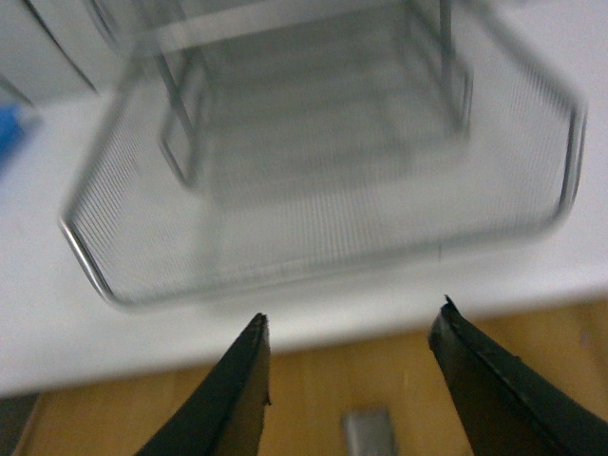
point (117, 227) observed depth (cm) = 22.2
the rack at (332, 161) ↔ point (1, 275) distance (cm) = 34.5
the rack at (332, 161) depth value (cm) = 38.1
